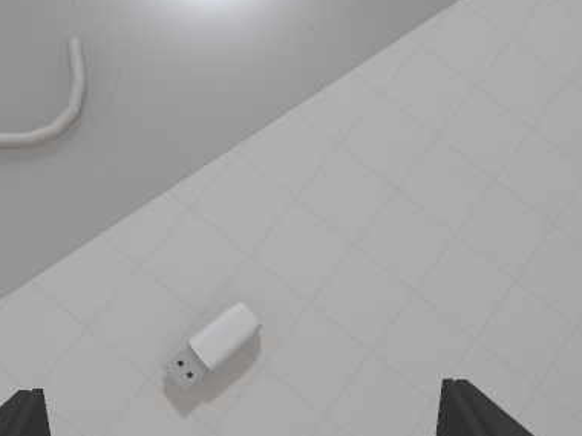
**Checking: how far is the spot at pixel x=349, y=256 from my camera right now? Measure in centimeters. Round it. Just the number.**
23

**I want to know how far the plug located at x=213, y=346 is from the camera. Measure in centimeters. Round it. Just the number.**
21

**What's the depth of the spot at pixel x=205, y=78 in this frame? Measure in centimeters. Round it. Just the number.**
24

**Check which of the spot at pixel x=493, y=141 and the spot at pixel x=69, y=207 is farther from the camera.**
spot at pixel x=493, y=141

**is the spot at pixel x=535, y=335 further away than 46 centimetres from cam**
no

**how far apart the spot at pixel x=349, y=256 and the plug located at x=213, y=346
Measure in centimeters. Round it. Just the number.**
6

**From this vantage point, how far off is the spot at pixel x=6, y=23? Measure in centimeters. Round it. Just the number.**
23

